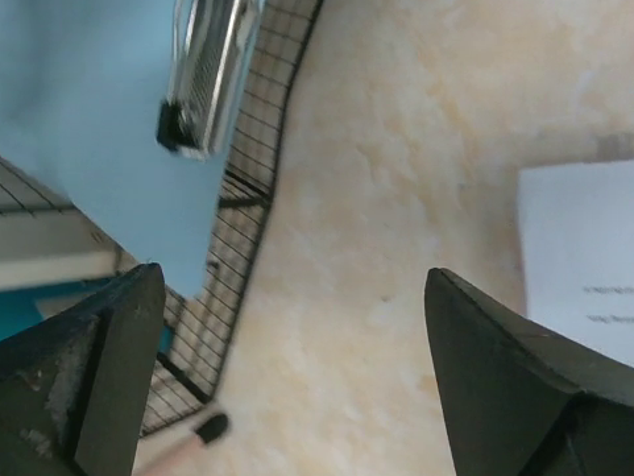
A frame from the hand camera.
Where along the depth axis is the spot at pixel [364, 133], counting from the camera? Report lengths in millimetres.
350 millimetres
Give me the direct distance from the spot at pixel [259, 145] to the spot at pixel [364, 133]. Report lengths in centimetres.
8.8 centimetres
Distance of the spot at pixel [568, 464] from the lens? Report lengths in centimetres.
7.4 centimetres
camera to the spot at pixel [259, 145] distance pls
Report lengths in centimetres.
40.3 centimetres
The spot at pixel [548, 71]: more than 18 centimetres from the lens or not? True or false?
true
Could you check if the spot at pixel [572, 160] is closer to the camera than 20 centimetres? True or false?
false
